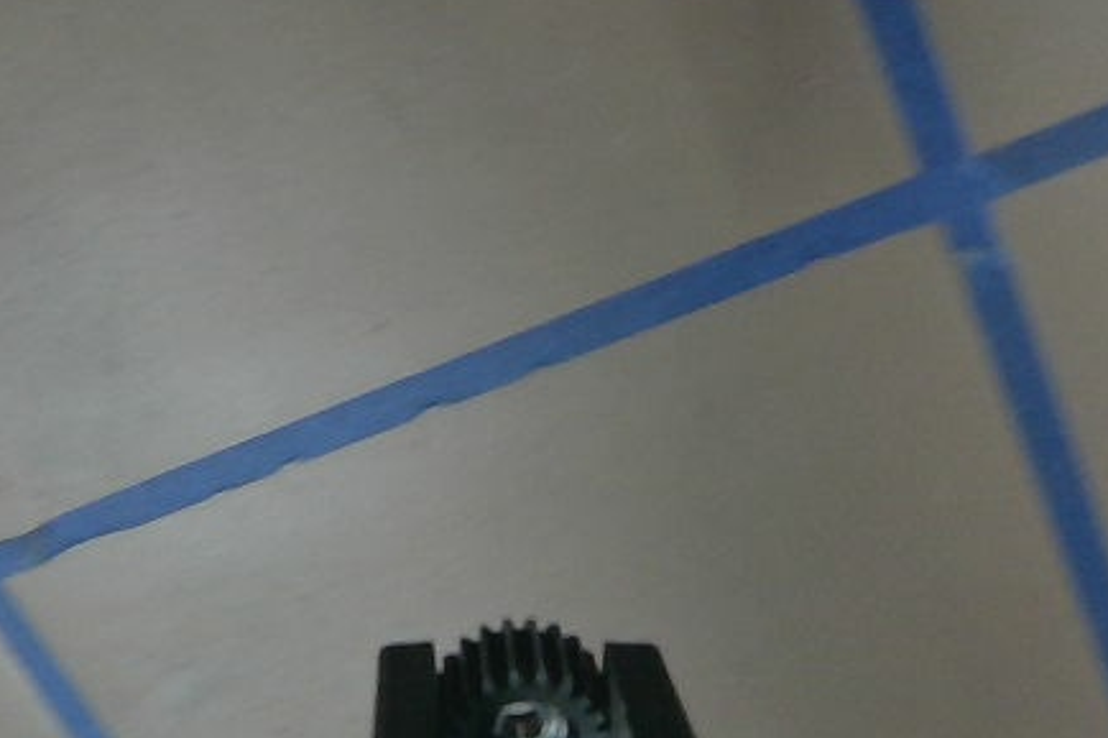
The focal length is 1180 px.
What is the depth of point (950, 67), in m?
0.221
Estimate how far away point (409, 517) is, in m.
0.269
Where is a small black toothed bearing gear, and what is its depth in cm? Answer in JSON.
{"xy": [524, 698], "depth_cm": 14.3}
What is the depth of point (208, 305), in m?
0.253
